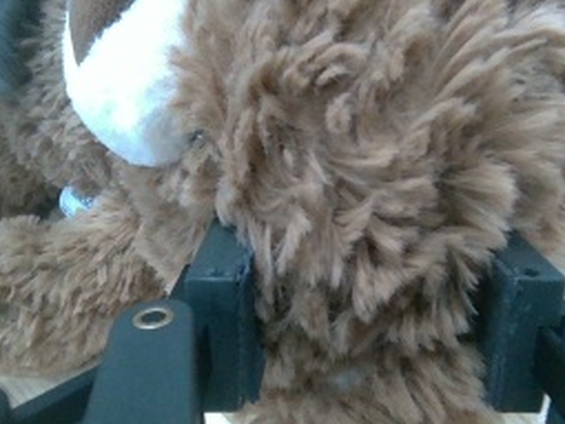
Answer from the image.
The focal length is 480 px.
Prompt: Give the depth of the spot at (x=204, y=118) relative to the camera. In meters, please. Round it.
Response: Its depth is about 0.09 meters.

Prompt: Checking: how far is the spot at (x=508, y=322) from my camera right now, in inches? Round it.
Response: Its depth is about 3 inches.

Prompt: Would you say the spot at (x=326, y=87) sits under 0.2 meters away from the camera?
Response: yes

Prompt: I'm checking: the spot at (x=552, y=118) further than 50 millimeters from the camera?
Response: yes

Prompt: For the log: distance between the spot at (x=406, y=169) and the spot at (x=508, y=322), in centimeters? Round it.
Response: That's roughly 3 centimeters.

